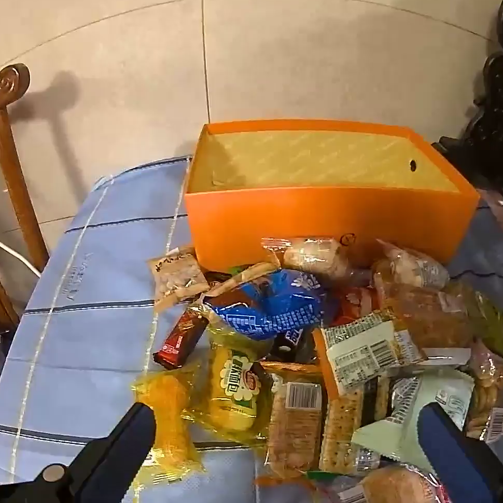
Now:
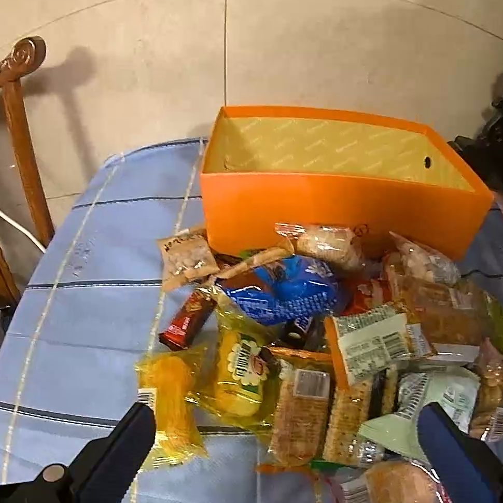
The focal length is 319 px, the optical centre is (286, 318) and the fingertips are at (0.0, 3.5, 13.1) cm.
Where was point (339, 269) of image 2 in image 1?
[326, 280]
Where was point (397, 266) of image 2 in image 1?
[385, 273]
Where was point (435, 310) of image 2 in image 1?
[423, 315]
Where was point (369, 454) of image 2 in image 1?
[365, 462]
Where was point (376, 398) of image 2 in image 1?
[369, 406]
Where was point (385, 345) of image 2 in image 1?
[373, 354]
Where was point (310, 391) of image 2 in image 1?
[302, 403]
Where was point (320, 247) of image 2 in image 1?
[306, 260]
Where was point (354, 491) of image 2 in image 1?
[351, 499]
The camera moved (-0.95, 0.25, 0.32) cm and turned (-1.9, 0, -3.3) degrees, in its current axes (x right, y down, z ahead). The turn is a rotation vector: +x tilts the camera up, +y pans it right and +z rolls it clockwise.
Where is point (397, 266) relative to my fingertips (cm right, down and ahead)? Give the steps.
In image 1: (385, 273)
Lens distortion: small
Without the rotation = (385, 273) rotated by (1.9, 0, 3.3) degrees = (388, 268)
Shift in x = 388 − 397 = -9 px, too small to triangulate
Estimated depth ≈ 32.8 cm
Right of the camera ≈ 12.0 cm
Down from the camera ≈ -5.7 cm
Offset = (right, down, depth) − fingertips = (12.0, -5.7, 32.8) − (0.0, 3.5, 13.1) = (12.0, -9.2, 19.7) cm
Between the fingers? no
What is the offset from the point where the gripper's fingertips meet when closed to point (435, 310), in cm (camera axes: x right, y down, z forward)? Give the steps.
In image 1: (423, 315)
Lens distortion: too large to triangulate
Estimated depth ≈ 24.6 cm
Right of the camera ≈ 12.4 cm
Down from the camera ≈ -0.6 cm
Offset = (right, down, depth) − fingertips = (12.4, -0.6, 24.6) − (0.0, 3.5, 13.1) = (12.4, -4.1, 11.5) cm
Between the fingers? no
